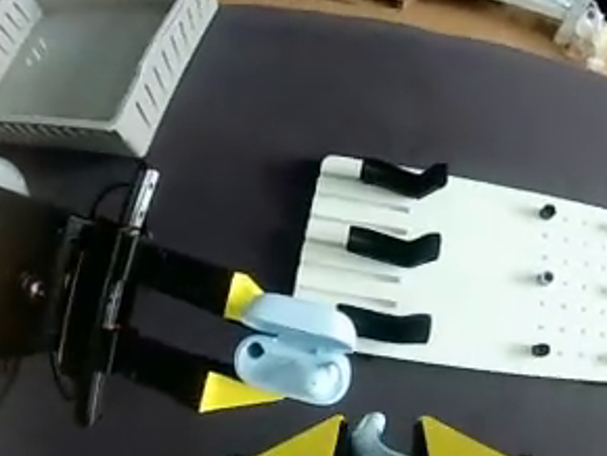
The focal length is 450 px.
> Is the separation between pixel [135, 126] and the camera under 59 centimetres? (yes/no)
Yes.
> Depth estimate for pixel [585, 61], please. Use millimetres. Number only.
1261
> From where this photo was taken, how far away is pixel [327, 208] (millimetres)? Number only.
363
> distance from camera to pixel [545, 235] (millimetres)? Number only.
336
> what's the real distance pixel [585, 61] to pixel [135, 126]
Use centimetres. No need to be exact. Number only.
152
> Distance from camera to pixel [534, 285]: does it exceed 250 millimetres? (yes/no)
Yes.
